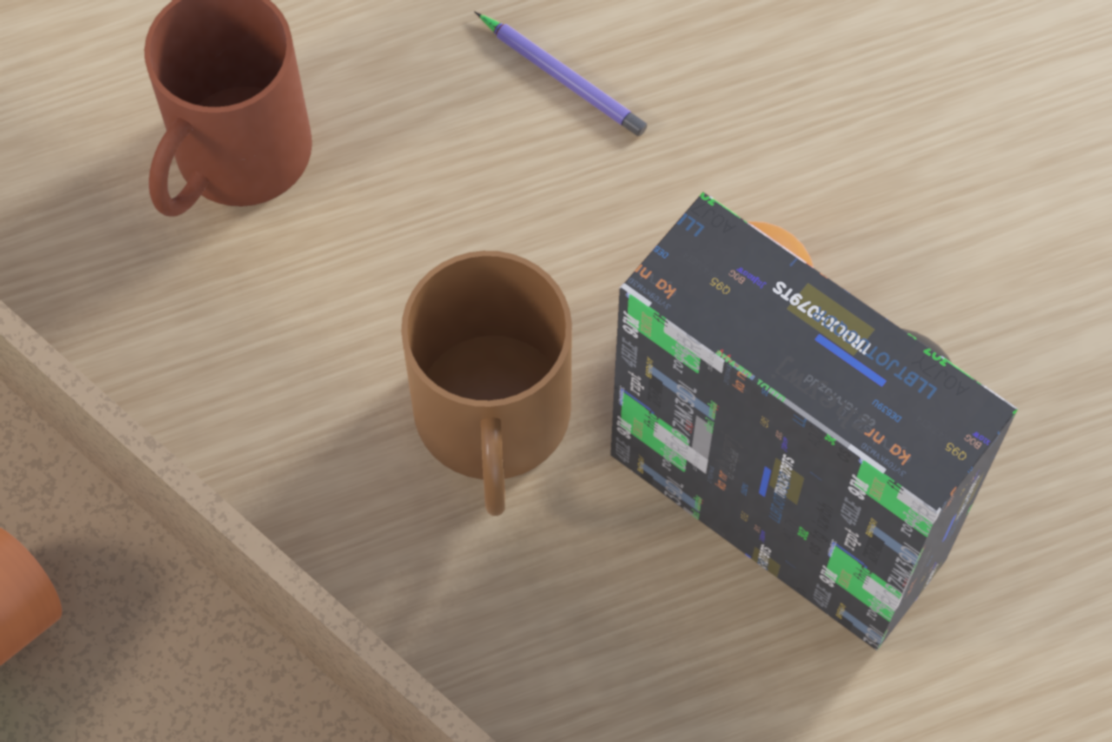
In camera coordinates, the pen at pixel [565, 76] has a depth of 1311 millimetres.
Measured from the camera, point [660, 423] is 1141 millimetres away.
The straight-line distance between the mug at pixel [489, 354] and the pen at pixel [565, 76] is 172 millimetres.
